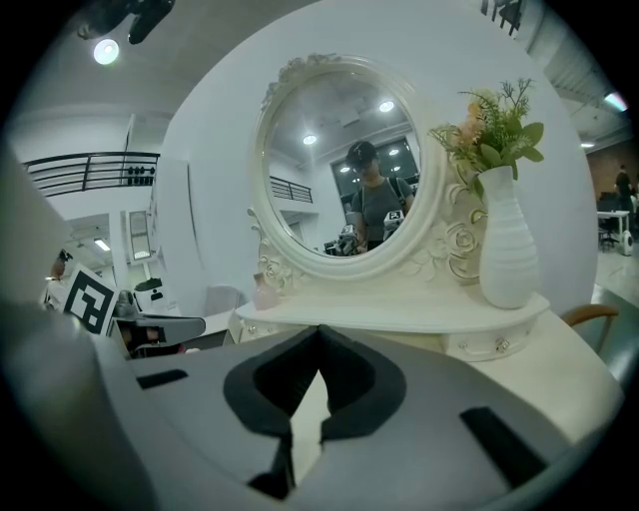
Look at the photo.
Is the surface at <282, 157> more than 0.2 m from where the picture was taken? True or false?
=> True
